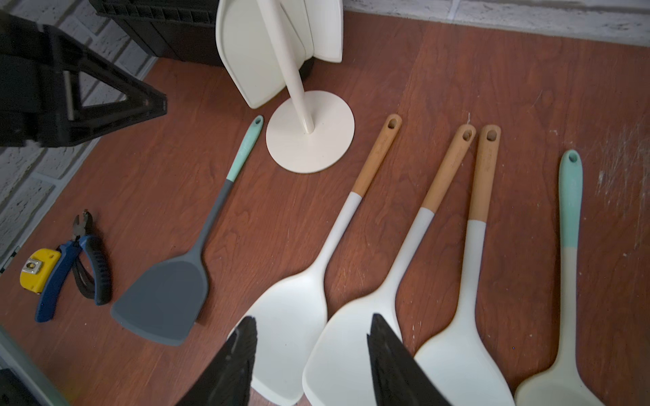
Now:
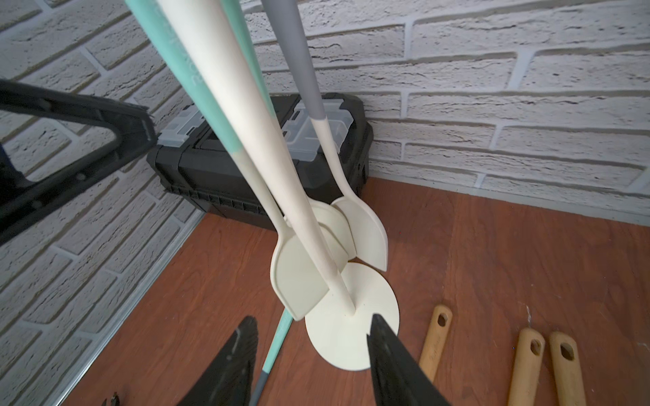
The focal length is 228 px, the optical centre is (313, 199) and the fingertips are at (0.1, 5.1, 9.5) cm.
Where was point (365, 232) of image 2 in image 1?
[322, 17]
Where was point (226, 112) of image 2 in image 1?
out of view
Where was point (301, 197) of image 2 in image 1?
out of view
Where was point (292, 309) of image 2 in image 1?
[246, 94]
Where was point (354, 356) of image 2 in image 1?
[310, 163]
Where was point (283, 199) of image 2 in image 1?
out of view
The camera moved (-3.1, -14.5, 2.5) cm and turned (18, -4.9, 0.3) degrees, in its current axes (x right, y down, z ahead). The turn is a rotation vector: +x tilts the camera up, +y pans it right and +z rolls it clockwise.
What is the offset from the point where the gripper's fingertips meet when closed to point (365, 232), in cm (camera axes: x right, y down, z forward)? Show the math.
Same point in image 1: (322, 17)
Lens distortion: small, but non-square pixels can throw off triangulation
Depth by eye ~ 26.5 cm
Right of the camera ~ 6.0 cm
Down from the camera ~ 3.6 cm
Offset = (right, down, depth) - fingertips = (6.0, 3.6, 26.5) - (0.1, 5.1, 9.5) = (5.9, -1.5, 17.0) cm
Is that point where the fingertips would close? no
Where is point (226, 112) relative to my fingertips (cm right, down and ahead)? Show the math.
Same point in image 1: out of view, so can't triangulate
Depth by eye ~ 8.8 cm
Right of the camera ~ -3.3 cm
Down from the camera ~ -3.1 cm
Offset = (right, down, depth) - fingertips = (-3.3, -3.1, 8.8) - (0.1, 5.1, 9.5) = (-3.4, -8.2, -0.7) cm
Is that point where the fingertips would close? no
